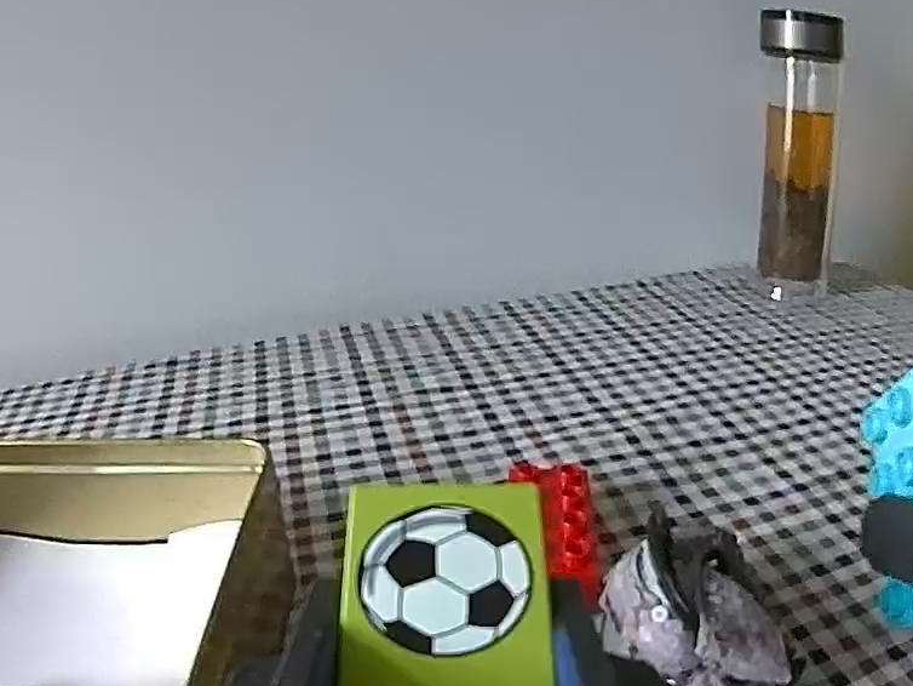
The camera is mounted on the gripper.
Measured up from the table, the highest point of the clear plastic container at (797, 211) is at 20.1 centimetres.
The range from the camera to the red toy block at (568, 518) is 24.9 centimetres.
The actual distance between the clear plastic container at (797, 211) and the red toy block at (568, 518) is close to 36.6 centimetres.
